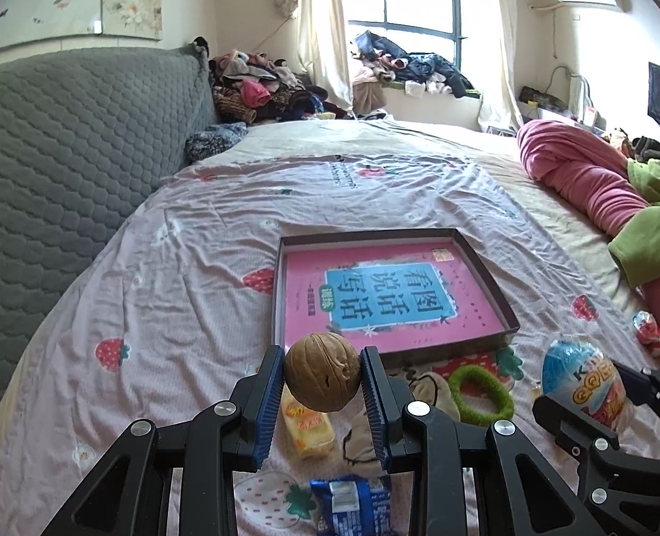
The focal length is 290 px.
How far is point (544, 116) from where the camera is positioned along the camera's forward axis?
6.230 feet

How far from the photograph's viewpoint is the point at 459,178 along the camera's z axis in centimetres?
70.1

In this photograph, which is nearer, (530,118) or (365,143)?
(365,143)

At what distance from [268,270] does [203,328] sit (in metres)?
0.141

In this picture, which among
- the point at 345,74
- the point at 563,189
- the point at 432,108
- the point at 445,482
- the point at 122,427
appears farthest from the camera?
the point at 432,108

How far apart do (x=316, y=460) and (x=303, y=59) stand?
2618mm

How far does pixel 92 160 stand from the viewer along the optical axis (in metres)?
0.519

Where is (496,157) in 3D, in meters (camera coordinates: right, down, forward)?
(0.694, -0.466, 0.988)

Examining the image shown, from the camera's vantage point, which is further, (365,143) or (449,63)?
(449,63)

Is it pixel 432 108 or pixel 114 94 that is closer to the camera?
pixel 114 94

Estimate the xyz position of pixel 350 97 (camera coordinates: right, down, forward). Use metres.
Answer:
(0.174, -1.449, 2.129)

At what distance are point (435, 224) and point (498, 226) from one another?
0.155m

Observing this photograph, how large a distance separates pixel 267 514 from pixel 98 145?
871 mm

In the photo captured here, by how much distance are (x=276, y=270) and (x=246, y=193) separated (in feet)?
1.071

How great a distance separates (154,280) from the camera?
418 mm

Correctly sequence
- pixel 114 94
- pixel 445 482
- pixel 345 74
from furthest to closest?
pixel 345 74 → pixel 114 94 → pixel 445 482

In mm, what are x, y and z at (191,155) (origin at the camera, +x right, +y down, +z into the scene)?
(-567, -469, 1028)

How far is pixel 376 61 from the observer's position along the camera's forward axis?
2.211m

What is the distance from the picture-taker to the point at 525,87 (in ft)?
6.911

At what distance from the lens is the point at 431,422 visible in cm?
6.9

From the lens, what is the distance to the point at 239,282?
0.414 metres

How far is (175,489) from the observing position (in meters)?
0.177

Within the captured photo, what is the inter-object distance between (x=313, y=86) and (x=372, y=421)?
2.338 m
